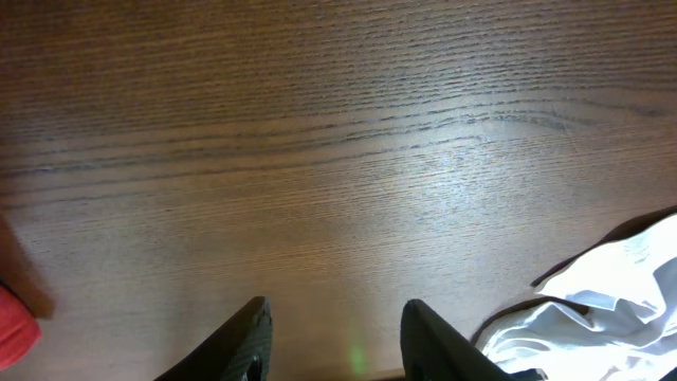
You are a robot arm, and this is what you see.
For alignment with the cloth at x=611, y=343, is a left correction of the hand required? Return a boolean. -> false
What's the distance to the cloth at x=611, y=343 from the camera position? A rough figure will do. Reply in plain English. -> Somewhere near 0.29 m.
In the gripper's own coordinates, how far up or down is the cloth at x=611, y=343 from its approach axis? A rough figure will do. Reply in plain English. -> Jog 0.17 m down.
